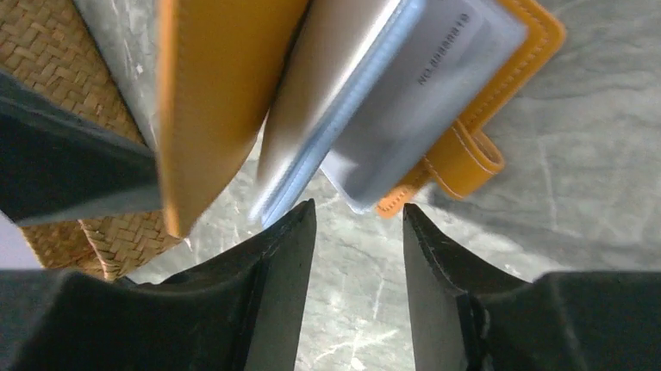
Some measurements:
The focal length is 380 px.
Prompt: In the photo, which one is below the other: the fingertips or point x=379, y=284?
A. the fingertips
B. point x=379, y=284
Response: B. point x=379, y=284

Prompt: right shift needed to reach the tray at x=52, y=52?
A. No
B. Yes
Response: A. No

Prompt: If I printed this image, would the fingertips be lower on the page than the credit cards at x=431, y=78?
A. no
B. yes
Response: B. yes

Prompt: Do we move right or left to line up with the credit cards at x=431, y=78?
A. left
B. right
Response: B. right

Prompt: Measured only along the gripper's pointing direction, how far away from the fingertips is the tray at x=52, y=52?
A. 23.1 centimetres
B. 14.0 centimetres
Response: B. 14.0 centimetres

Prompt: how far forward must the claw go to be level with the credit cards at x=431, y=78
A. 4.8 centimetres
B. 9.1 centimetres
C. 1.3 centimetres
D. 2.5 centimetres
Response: C. 1.3 centimetres

